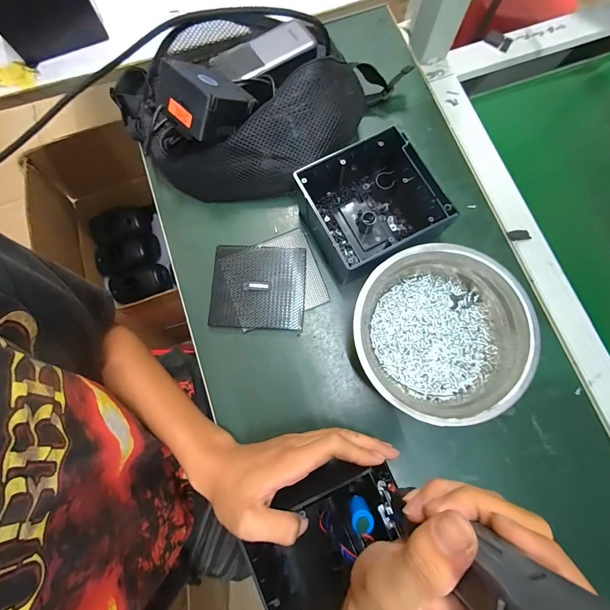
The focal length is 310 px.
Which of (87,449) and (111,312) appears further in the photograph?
(111,312)

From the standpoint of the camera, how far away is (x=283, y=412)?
342 millimetres

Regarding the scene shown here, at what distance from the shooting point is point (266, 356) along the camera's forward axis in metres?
0.36

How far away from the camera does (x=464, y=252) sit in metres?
0.31

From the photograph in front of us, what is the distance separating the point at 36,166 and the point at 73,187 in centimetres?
10.5

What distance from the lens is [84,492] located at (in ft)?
0.75

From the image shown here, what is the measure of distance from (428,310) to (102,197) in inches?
37.24

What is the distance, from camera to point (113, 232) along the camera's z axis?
2.863 ft

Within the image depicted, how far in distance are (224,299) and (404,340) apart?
20.9cm

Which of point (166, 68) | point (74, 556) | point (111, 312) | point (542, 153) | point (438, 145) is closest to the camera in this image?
point (74, 556)

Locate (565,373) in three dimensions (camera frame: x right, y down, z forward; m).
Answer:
(0.291, 0.077, 0.343)

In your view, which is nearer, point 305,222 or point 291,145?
point 291,145

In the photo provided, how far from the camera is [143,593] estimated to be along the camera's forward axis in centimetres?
28.0

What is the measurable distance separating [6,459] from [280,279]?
0.26 meters

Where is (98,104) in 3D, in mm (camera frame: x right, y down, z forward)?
(-430, -417, 640)

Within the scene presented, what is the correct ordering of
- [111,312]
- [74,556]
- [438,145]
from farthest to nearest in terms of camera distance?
1. [438,145]
2. [111,312]
3. [74,556]

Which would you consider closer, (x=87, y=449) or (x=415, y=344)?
(x=87, y=449)

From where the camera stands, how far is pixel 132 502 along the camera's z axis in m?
0.29

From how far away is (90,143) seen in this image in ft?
2.33

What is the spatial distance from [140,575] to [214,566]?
0.803 feet

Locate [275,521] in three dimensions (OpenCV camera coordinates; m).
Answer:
(-0.023, 0.169, 0.239)

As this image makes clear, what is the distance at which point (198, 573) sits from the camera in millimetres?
472

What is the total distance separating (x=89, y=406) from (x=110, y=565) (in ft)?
0.45
